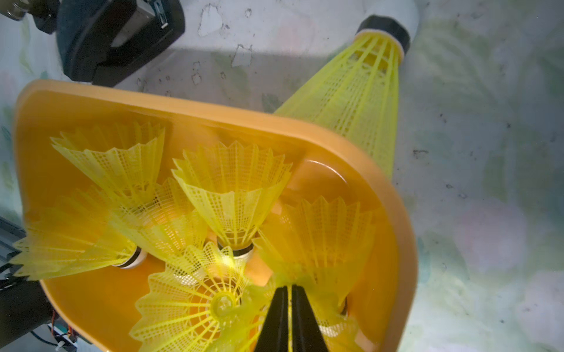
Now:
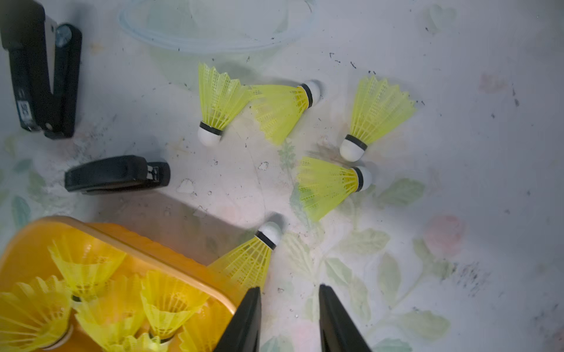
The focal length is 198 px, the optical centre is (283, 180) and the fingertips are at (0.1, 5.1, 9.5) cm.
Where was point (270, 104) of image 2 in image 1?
out of view
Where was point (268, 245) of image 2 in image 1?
[396, 36]
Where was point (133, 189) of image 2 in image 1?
[145, 57]
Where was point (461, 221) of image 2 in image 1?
out of view
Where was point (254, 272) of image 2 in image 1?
[378, 88]
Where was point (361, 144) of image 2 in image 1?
out of view
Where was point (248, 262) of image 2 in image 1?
[357, 74]
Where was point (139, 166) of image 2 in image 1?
out of view
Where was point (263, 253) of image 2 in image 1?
[388, 56]
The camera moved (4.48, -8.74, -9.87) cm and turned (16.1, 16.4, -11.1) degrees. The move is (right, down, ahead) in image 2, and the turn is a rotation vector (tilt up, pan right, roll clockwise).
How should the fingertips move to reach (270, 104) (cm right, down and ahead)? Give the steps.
Same point in image 1: out of view, so can't triangulate
Estimated depth ≈ 23.2 cm
Right of the camera ≈ -1.5 cm
Down from the camera ≈ -8.3 cm
Offset = (right, down, depth) - fingertips = (-1.5, -8.3, 23.2) - (0.1, 5.1, 9.5) = (-1.6, -13.4, 13.7) cm
Between the fingers? no
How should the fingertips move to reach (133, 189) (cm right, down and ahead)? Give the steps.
Same point in image 1: (145, 57)
Lens distortion: small
Corrected for the turn = (145, 57) rotated by (-16.1, -16.4, 11.1) degrees = (99, 74)
Shift in y = 74 - 189 = -115 px
Pixels from centre = 74 - 180 = -106 px
Depth = (focal length · move down - pixels from centre · move ahead) / shift = (198 · (-8.74) - (-106) · (-9.87)) / (-115) = (-1730.52 - 1046.22) / (-115) = -2776.74 / (-115) = 24.1 cm
Right of the camera = (x - centre x) · depth / focal length = (133 - 283) · 24.1 / 198 = -18.3 cm
Down from the camera = (y - centre y) · depth / focal length = (189 - 180) · 24.1 / 198 = 1.1 cm
Offset = (right, down, depth) - fingertips = (-18.3, 1.1, 24.1) - (0.1, 5.1, 9.5) = (-18.4, -4.0, 14.6) cm
Between the fingers? no
